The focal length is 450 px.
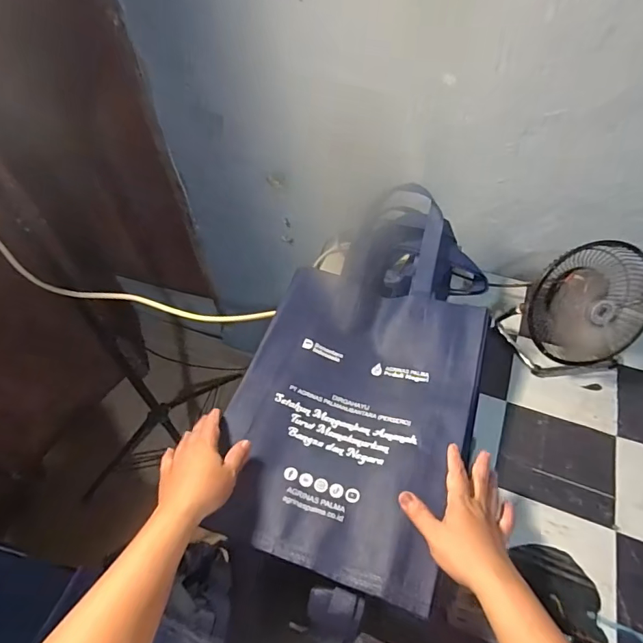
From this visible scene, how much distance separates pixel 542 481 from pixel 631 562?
116mm

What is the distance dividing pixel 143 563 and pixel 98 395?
1311mm

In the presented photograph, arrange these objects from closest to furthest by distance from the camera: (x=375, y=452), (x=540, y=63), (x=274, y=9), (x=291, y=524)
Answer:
(x=291, y=524) → (x=375, y=452) → (x=540, y=63) → (x=274, y=9)

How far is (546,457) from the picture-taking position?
0.59m

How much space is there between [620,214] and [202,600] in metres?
0.95

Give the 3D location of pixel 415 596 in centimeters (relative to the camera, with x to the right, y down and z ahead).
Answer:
(9.2, 26.9, 43.7)

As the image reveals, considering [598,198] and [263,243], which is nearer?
[598,198]

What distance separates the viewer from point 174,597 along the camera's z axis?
28.95 inches

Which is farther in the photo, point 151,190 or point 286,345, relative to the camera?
point 151,190

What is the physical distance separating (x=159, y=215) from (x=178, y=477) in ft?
5.07

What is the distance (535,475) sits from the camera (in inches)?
22.60

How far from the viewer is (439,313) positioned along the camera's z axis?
648 mm

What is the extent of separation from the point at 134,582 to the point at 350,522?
9.00 inches

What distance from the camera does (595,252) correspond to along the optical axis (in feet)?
2.11

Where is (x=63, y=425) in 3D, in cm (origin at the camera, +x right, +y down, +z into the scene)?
(-85.0, 34.3, 147.3)

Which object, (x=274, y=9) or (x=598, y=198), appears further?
(x=274, y=9)

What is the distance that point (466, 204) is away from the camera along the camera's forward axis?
80.0 cm

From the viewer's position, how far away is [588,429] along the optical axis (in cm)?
60.4

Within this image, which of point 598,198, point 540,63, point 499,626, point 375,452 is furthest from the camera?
point 598,198

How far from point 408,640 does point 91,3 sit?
76.73 inches

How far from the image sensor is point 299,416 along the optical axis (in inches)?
23.20

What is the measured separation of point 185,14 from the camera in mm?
869

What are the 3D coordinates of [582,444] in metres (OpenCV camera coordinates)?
(0.346, 0.163, 0.593)
